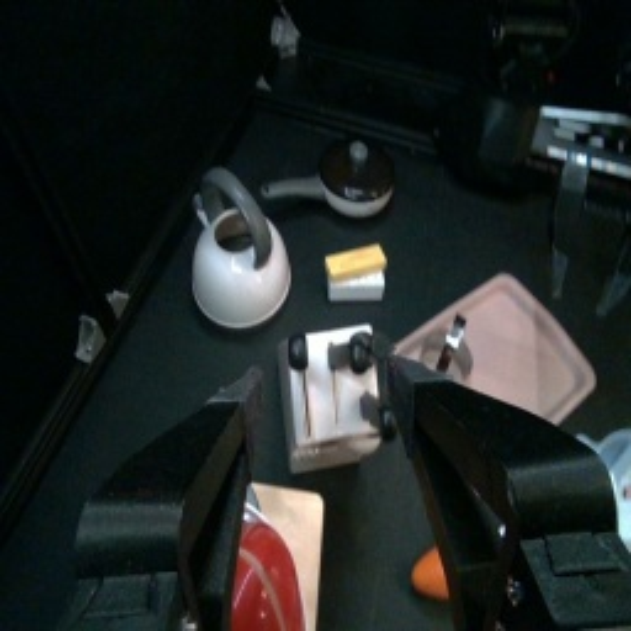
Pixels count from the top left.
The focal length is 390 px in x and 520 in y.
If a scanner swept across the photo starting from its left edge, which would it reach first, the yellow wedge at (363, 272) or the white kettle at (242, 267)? the white kettle
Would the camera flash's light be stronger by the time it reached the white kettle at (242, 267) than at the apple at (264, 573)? no
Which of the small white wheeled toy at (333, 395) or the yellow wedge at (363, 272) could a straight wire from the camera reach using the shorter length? the small white wheeled toy
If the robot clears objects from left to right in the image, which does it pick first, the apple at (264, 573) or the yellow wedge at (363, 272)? the apple
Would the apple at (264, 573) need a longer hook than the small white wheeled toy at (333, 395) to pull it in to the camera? no
